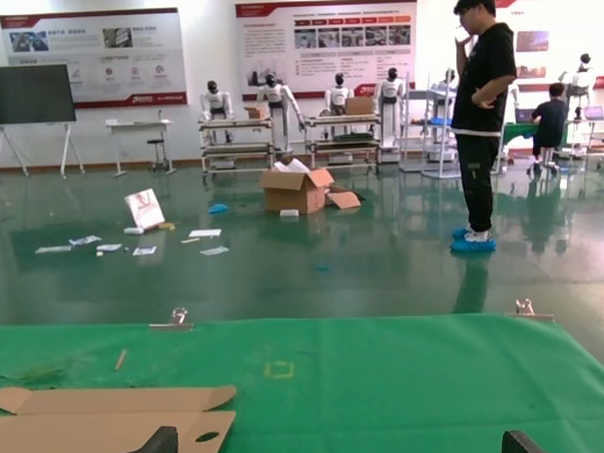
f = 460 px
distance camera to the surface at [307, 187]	434 centimeters
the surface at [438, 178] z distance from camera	628 centimeters
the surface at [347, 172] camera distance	690 centimeters
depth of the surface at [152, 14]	682 centimeters
